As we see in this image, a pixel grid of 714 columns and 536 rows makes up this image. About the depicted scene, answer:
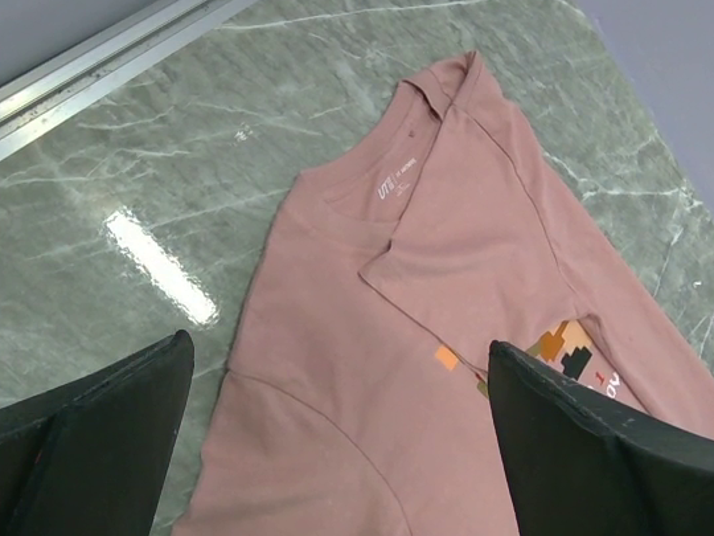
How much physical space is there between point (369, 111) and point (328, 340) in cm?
19.1

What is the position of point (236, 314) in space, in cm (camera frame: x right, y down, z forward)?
(-8.4, 3.2, 36.0)

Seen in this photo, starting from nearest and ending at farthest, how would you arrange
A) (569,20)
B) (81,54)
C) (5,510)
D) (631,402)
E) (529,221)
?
1. (5,510)
2. (81,54)
3. (529,221)
4. (631,402)
5. (569,20)

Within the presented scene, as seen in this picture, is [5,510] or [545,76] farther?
[545,76]

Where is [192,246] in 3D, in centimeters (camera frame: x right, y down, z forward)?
(-11.2, -1.4, 35.4)

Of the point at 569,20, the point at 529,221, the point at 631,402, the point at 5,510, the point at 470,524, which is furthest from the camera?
the point at 569,20

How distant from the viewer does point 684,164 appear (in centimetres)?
61.1

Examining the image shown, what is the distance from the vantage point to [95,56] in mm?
361

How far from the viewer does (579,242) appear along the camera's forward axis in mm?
512

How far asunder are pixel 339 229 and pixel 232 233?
3.22 inches

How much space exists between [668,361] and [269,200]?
1.483 ft

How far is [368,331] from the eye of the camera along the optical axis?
15.68 inches

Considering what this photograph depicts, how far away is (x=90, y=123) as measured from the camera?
338 mm

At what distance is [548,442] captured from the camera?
0.329 ft

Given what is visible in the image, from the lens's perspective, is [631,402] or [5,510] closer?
[5,510]

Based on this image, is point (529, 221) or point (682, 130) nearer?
point (529, 221)

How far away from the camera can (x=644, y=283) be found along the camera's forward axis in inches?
21.77

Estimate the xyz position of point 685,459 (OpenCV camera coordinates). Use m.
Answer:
(0.044, 0.026, 0.067)

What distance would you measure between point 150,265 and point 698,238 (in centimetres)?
60.3

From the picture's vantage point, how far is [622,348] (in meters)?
0.51

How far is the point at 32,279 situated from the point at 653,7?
0.61 m

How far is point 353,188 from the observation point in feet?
1.35

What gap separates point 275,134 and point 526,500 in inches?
13.16
